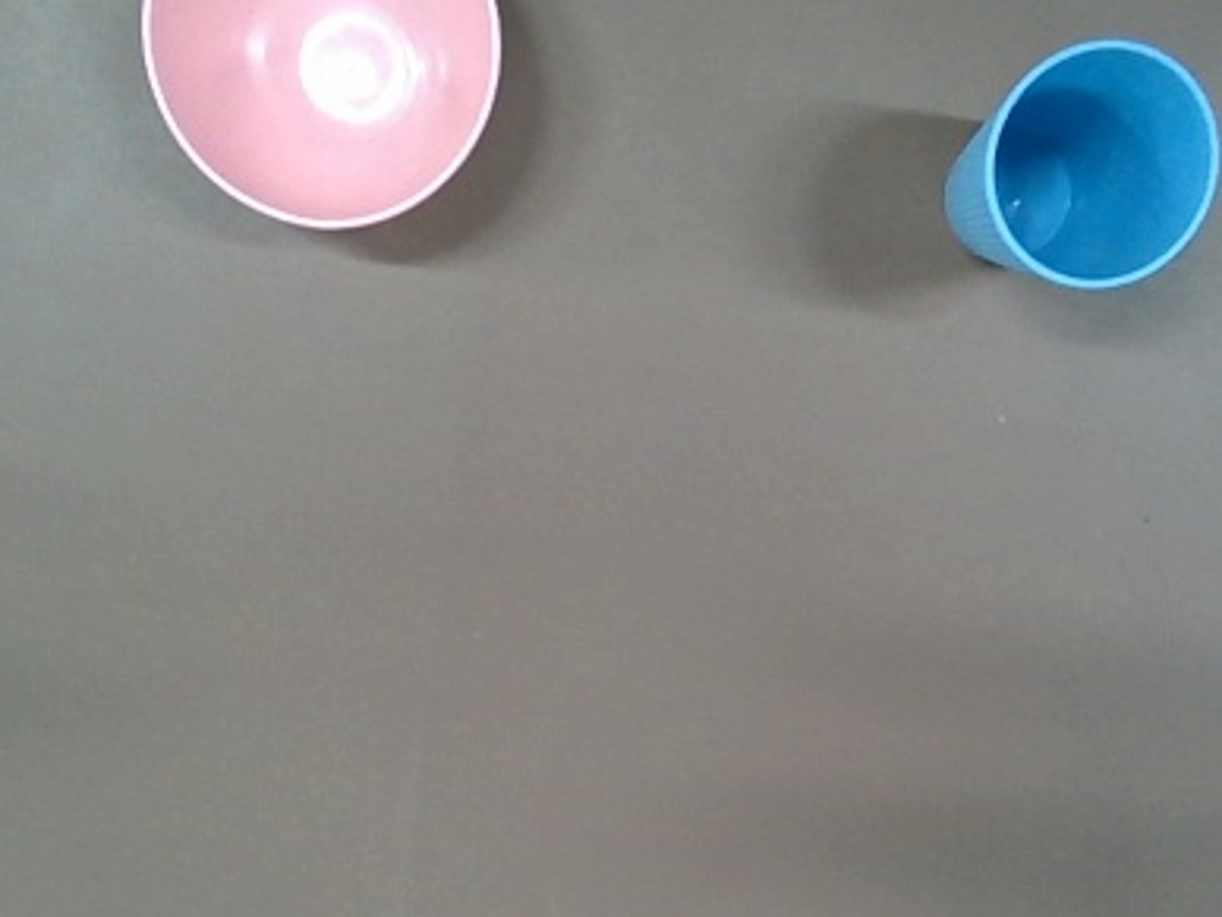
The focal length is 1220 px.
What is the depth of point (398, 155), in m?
0.50
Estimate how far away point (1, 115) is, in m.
0.52
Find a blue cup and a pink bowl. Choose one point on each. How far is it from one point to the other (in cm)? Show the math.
Blue cup: at (1088, 181), depth ≈ 51.3 cm
Pink bowl: at (319, 14), depth ≈ 49.5 cm
Difference across the image ≈ 32.6 cm
Depth difference = 51.3 - 49.5 = 1.8 cm
Straight-line distance = √(difference across the image² + depth difference²) = √(32.6² + 1.8²) = 32.6 cm
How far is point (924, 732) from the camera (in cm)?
58.4
